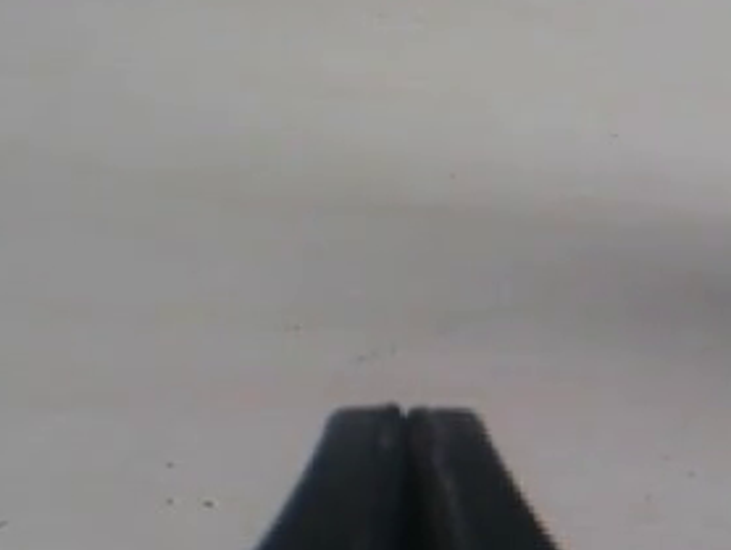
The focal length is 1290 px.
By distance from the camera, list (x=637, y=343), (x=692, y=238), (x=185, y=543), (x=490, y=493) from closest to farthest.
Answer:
(x=490, y=493)
(x=185, y=543)
(x=637, y=343)
(x=692, y=238)

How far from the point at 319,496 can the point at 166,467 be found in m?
0.256

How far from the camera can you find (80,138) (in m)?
0.459

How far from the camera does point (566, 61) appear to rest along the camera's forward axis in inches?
20.08

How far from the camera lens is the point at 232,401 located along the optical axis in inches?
14.43

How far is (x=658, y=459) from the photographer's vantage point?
1.165ft

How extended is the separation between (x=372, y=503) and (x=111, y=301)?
30.8 cm

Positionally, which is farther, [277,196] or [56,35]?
[56,35]

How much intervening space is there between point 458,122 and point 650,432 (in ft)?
0.515

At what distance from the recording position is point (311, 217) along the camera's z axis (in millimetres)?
429

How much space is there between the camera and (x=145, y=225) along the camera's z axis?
16.69 inches

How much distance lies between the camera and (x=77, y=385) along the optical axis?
369mm

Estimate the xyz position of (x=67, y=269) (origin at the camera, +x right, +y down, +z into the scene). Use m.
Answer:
(-0.092, -0.002, 0.406)

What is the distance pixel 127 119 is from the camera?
46.9 cm

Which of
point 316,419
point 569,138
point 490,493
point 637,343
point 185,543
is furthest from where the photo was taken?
point 569,138

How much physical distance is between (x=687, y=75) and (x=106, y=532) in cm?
29.7

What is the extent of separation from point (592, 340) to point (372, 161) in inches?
4.34

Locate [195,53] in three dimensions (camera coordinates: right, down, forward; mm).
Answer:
(-67, -87, 505)

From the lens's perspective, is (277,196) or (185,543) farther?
(277,196)

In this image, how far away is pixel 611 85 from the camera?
49.8cm

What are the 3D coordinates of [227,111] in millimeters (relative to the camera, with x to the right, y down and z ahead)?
(-51, -60, 474)

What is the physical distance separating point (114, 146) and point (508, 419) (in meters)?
0.180

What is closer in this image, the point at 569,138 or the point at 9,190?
the point at 9,190
